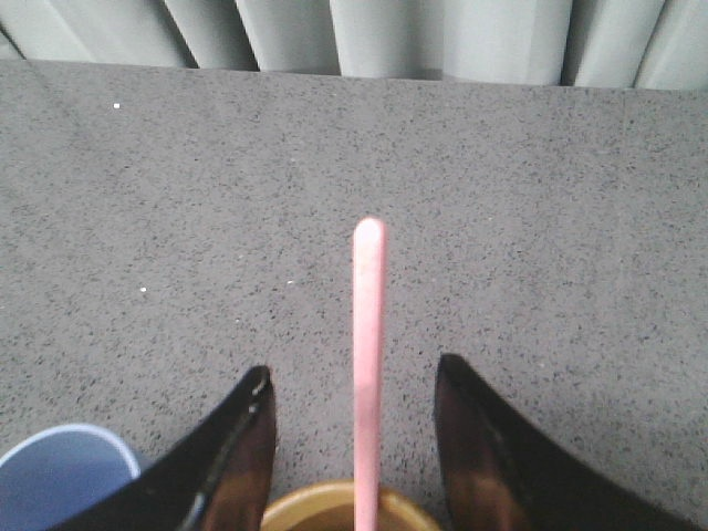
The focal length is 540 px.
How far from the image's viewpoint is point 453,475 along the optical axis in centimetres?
10.1

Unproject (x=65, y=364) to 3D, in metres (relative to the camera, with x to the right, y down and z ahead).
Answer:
(-0.190, 0.074, 0.366)

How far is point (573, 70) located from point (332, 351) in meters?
0.299

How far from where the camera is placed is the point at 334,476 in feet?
0.977

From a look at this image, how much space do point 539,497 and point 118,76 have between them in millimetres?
569

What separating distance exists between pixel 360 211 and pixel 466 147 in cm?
9.6

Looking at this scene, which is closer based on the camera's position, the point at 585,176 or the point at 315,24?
the point at 585,176

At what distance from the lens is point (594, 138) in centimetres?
39.7

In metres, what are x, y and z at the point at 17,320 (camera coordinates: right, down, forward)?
(-0.239, 0.048, 0.394)

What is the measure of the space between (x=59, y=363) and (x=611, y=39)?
17.49 inches

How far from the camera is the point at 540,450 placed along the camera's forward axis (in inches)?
3.07

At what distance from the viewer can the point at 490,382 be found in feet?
1.026

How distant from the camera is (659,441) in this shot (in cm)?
28.2

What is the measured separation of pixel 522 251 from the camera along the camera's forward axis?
0.356 m

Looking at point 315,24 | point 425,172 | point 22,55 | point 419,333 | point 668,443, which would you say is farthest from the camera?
point 22,55

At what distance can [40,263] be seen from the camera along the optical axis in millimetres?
420

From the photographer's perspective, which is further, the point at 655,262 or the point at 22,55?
the point at 22,55

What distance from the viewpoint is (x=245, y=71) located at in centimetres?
51.0

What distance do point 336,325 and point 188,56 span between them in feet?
1.113

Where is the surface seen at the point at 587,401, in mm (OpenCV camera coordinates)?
(129, 81, 299)

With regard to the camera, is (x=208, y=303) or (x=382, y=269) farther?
(x=208, y=303)

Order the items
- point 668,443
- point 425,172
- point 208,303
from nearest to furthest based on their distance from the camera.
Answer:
point 668,443
point 208,303
point 425,172

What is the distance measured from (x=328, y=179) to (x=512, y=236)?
0.144 metres
